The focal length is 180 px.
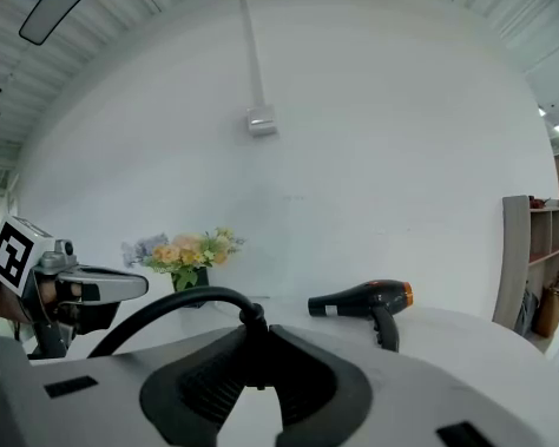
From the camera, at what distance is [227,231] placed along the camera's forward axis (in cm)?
48.0

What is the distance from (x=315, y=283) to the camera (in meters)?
0.559

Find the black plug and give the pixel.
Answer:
[251,322]

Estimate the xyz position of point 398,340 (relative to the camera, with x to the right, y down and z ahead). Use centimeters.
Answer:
(21.3, 19.7, 24.8)

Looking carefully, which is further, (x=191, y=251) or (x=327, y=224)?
(x=327, y=224)

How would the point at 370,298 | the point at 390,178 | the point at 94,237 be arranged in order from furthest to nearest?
the point at 94,237 → the point at 390,178 → the point at 370,298

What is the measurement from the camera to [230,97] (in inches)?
22.98

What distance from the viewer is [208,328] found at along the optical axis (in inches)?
15.16

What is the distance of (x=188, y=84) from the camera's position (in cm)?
59.8

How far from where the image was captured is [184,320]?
0.419 metres

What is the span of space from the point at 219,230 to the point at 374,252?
19.16 inches

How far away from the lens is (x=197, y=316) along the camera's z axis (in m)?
0.441

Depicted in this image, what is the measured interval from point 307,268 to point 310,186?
0.260m

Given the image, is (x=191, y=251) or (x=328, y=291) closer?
(x=191, y=251)

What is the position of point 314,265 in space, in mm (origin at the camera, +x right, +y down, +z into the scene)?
(113, 135, 560)

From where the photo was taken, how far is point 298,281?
1.847 feet

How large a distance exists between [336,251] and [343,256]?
0.028 metres

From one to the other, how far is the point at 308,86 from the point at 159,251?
71.5cm
